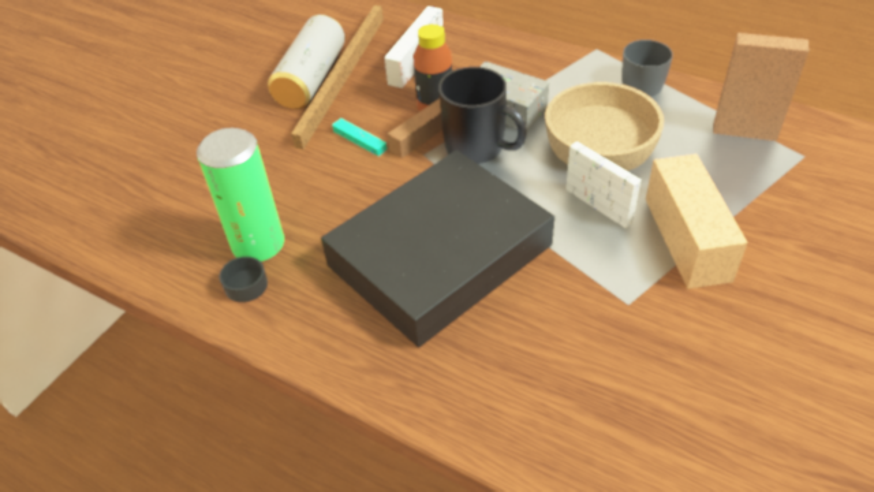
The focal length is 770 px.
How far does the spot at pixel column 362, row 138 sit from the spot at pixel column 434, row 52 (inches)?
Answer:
4.9in
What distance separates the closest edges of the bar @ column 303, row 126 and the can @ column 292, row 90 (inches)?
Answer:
0.2in
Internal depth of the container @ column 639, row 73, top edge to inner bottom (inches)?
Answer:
1.5in
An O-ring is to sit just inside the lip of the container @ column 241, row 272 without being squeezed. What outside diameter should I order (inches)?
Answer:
1.5in
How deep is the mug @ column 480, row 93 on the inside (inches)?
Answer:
3.0in
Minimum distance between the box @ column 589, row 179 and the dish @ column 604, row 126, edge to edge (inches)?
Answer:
0.8in
